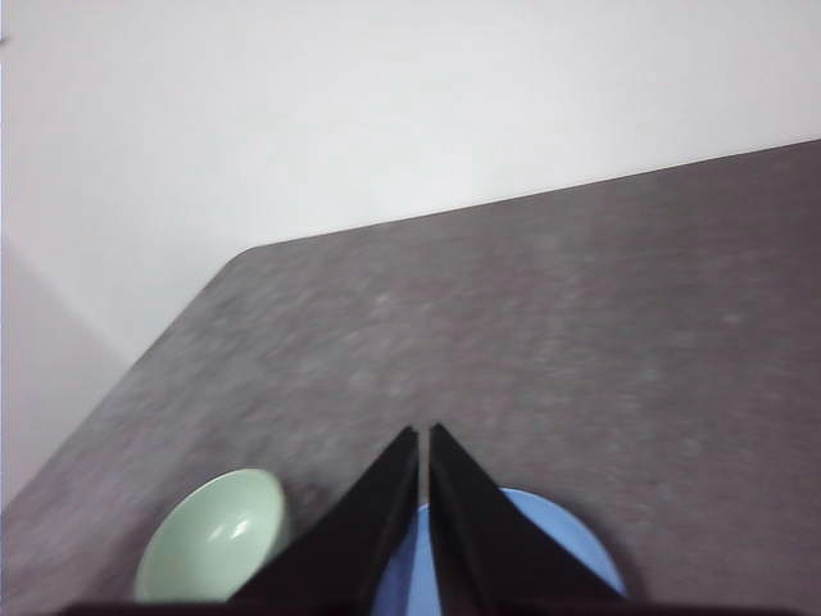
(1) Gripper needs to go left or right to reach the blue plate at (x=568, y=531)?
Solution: right
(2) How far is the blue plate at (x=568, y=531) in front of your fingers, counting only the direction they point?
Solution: ~20.7 centimetres
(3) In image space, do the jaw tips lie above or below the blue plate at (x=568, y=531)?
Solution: above
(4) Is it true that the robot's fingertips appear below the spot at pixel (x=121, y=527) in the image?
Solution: no
